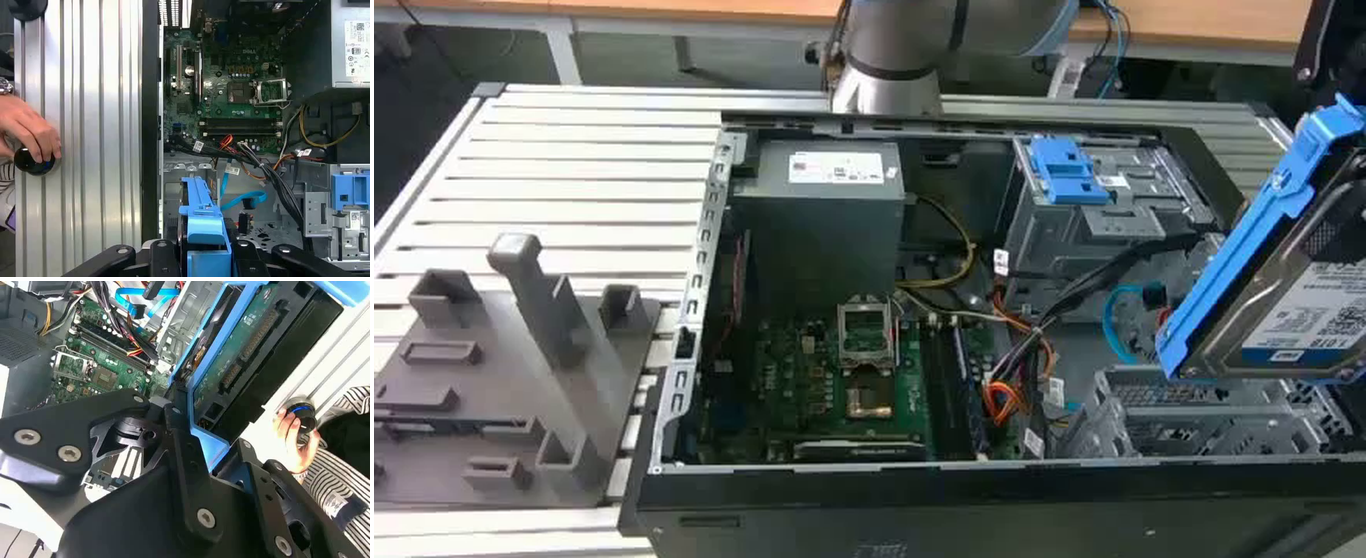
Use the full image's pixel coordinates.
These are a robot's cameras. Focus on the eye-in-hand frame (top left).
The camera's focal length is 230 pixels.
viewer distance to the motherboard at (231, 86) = 45.1 cm
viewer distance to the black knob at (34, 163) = 41.1 cm
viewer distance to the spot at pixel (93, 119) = 46.5 cm
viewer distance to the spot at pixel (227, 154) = 38.0 cm
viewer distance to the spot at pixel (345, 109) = 42.9 cm
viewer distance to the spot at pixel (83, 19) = 47.2 cm
